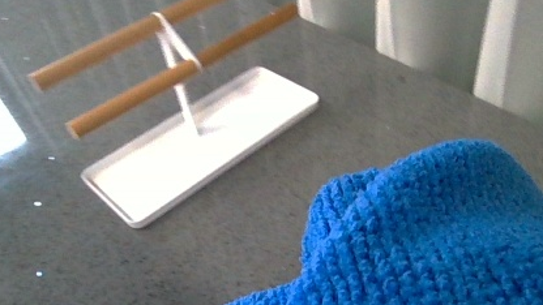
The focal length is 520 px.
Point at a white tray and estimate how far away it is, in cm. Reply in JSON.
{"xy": [166, 163], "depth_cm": 54.6}
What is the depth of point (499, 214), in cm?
7.8
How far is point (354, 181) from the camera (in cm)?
8.1
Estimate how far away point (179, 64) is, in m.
0.47
